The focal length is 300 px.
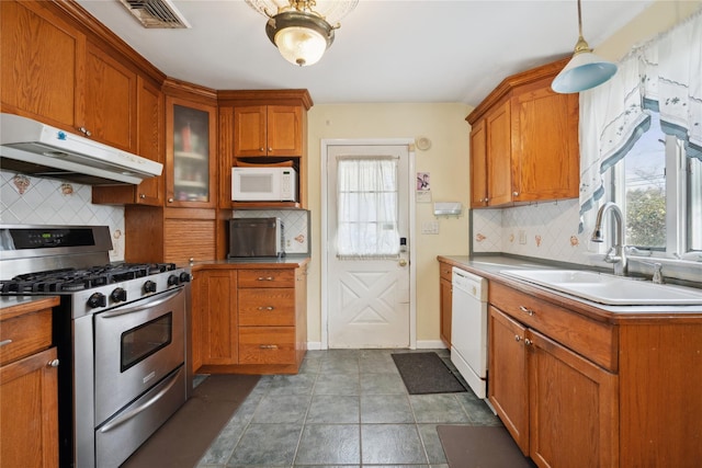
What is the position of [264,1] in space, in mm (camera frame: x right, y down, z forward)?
(-409, -1105, 1438)

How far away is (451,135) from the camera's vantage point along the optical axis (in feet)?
9.96

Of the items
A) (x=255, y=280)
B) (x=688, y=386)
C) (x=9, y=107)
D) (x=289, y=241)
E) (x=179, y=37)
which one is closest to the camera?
(x=688, y=386)

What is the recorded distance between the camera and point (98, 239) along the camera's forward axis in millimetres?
2154

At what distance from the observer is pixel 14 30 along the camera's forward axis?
1.43 m

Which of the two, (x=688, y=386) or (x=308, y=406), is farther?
(x=308, y=406)

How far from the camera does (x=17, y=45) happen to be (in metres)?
1.44

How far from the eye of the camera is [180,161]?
2.52 metres

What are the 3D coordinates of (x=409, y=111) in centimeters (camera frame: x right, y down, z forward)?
(59, -123, 302)

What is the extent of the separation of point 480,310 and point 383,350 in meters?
1.33

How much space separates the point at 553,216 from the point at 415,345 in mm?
1691

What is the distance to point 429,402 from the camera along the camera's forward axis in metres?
2.07

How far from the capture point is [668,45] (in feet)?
4.66

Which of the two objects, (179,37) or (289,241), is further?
(289,241)

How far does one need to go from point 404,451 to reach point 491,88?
110 inches

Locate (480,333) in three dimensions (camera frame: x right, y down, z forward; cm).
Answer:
(84, 64, 195)

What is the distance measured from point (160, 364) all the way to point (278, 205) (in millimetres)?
1427

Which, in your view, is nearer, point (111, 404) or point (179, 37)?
point (111, 404)

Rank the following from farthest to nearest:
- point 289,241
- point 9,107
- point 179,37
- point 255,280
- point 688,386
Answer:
point 289,241
point 255,280
point 179,37
point 9,107
point 688,386

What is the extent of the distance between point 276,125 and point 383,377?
2.33m

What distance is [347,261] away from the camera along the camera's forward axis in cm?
304

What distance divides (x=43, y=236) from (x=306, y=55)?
1872 mm

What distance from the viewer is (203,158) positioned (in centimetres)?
264
